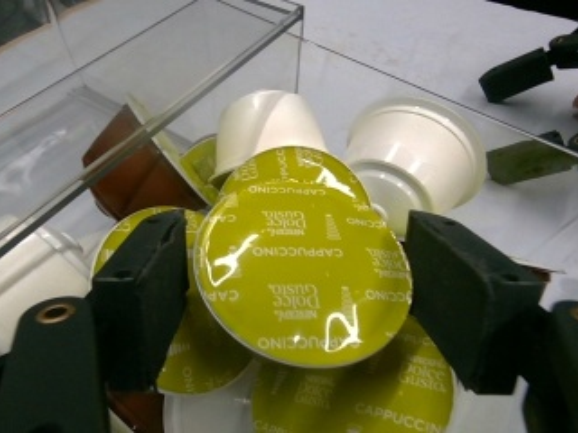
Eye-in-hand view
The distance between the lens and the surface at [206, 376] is 3.7 inches.
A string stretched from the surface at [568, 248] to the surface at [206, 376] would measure 9.6 inches.
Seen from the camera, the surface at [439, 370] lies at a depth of 3.6 inches.
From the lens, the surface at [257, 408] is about 4.1 inches away.
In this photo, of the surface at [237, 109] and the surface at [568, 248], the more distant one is the surface at [568, 248].
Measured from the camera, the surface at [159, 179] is 5.1 inches away.
